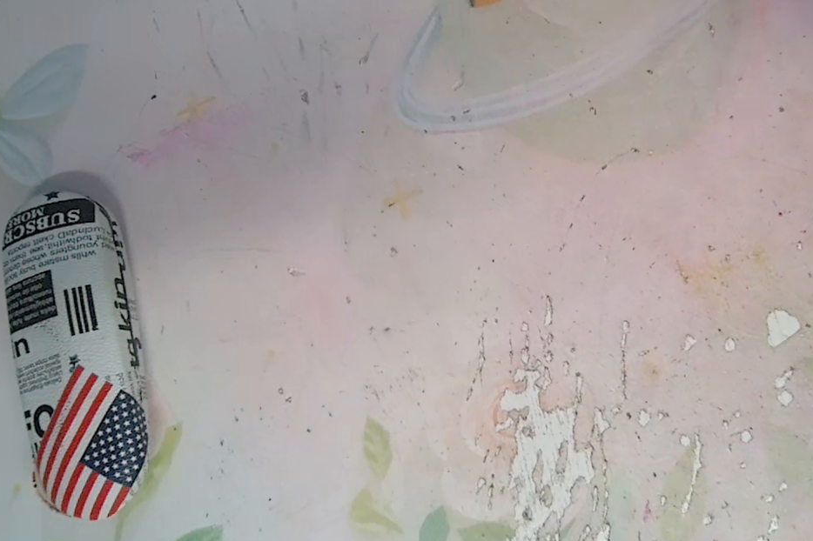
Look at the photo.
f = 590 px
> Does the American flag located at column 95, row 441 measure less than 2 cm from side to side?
No
